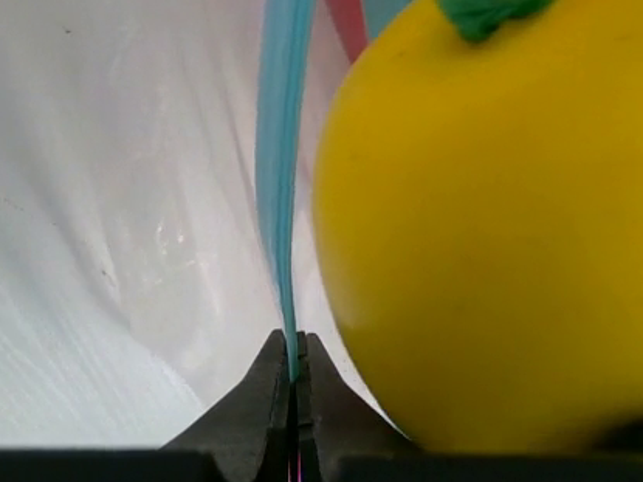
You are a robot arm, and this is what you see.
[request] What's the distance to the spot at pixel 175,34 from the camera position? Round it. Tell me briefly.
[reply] 28 centimeters from the camera.
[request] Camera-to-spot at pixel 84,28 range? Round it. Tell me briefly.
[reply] 26 centimeters, roughly.
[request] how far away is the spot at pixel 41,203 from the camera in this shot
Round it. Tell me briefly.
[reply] The camera is 26 centimeters from the spot at pixel 41,203.
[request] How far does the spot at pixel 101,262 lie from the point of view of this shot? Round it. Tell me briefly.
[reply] The depth is 28 centimeters.
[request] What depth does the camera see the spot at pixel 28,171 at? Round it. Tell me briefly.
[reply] The camera is 26 centimeters from the spot at pixel 28,171.
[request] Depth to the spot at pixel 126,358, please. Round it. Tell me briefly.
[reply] 29 centimeters or so.
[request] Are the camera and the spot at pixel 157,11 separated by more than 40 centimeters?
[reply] no
